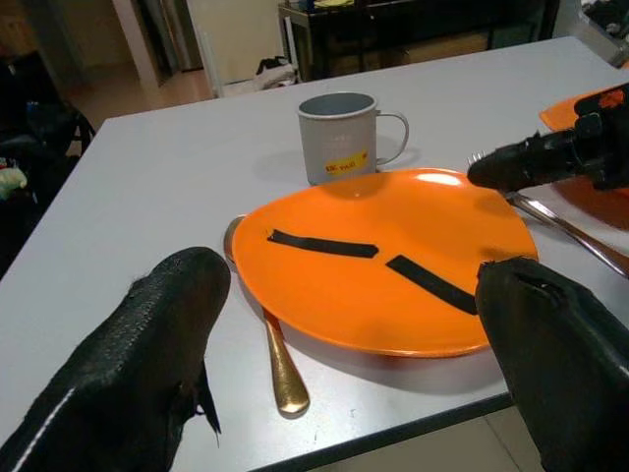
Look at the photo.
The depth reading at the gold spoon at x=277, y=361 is 24.5 cm.
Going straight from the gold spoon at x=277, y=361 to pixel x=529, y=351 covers 18.7 cm.
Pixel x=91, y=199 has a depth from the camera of 46.4 cm.
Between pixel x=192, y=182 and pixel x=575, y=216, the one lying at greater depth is pixel x=192, y=182.
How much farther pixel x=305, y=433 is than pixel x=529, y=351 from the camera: 13.4 cm.
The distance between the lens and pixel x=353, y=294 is 28.0 cm.
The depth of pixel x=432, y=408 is 21.3 cm.
